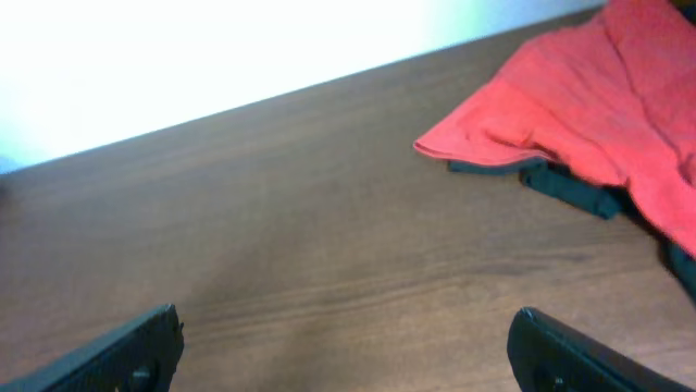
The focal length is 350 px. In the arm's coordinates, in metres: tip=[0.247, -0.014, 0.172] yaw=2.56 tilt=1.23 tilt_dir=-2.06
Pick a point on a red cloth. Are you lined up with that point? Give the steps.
Red cloth: at (585, 102)
Going straight down, the gripper lands: below the image
Gap right in the image ≈ 0.238 m
Gap up in the image ≈ 0.318 m
Image right, in the arm's axes = (cos(yaw), sin(yaw)) = (cos(2.56), sin(2.56)) = (-0.836, 0.549)
Image up, in the arm's axes = (-sin(yaw), cos(yaw)) = (-0.549, -0.836)
Move = gap right × image right + gap up × image up = 0.238 × (-0.836, 0.549) + 0.318 × (-0.549, -0.836) = (-0.374, -0.135) m
New position = tip + move = (0.247, -0.014) + (-0.374, -0.135) = (-0.127, -0.149) m
Distance to move = √((-0.374)² + (-0.135)²) = 0.398 m
Lined up (within 0.02 m)? 0.398 ≥ 0.02, so no
